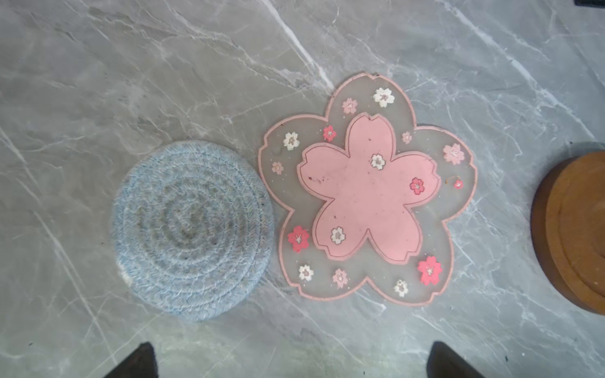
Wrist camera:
Please report the distance between the lens and the grey-blue coaster at pixel 192,231.
=> 18.0cm
Please report the distance between the lens and the surface at 402,167.
=> 20.1cm
What's the range from the camera to the surface at 216,181?
=> 18.6cm
Which is farther away in this picture, the surface at 29,184 or the surface at 481,125?
=> the surface at 481,125
Estimate the camera's range to the surface at 158,40.
=> 19.9cm
